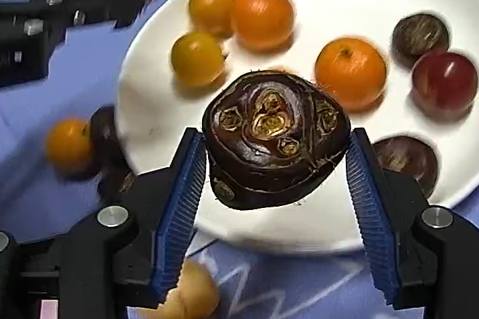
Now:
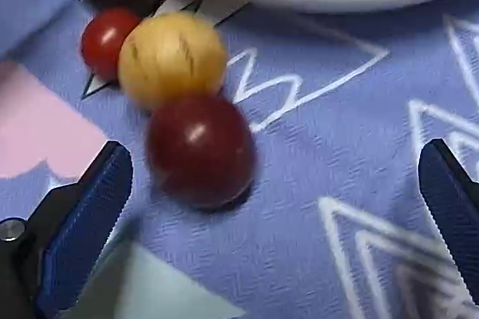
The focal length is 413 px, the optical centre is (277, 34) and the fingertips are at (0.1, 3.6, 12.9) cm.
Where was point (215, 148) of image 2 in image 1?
out of view
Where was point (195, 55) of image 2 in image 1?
[188, 304]
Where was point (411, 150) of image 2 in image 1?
out of view
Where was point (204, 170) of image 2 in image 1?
out of view
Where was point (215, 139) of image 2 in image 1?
out of view
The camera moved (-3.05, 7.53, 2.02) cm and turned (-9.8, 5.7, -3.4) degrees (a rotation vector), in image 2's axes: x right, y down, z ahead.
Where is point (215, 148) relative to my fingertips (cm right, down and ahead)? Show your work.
Same point in image 1: out of view, so can't triangulate
Depth by eye ≈ 11.6 cm
Right of the camera = (x − centre x) × depth / focal length = (215 − 277) × 11.6 / 413 = -1.7 cm
Down from the camera = (y − centre y) × depth / focal length = (148 − 34) × 11.6 / 413 = 3.2 cm
Offset = (right, down, depth) − fingertips = (-1.7, 3.2, 11.6) − (0.1, 3.6, 12.9) = (-1.8, -0.4, -1.3) cm
Is that point where the fingertips would close? yes
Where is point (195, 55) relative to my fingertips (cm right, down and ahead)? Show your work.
Same point in image 1: (188, 304)
Lens distortion: too large to triangulate
Depth by eye ≈ 13.3 cm
Right of the camera = (x − centre x) × depth / focal length = (195 − 277) × 13.3 / 413 = -2.6 cm
Down from the camera = (y − centre y) × depth / focal length = (55 − 34) × 13.3 / 413 = 0.7 cm
Offset = (right, down, depth) − fingertips = (-2.6, 0.7, 13.3) − (0.1, 3.6, 12.9) = (-2.7, -2.9, 0.4) cm
Is that point where the fingertips would close? no
